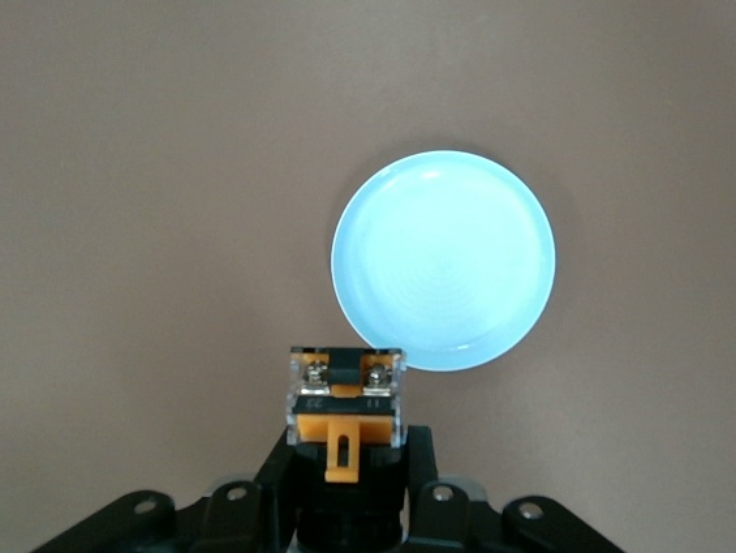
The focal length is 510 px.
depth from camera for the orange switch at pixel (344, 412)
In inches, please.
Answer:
Approximately 5.0 in
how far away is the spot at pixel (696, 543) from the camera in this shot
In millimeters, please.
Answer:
Approximately 466 mm
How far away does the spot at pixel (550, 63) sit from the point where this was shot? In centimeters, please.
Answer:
Approximately 40.2 cm
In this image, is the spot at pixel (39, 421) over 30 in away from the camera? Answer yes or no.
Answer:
No
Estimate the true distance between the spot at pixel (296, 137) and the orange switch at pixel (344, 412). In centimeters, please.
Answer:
Approximately 34.1 cm
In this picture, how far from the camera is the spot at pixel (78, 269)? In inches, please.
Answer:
Approximately 18.3 in
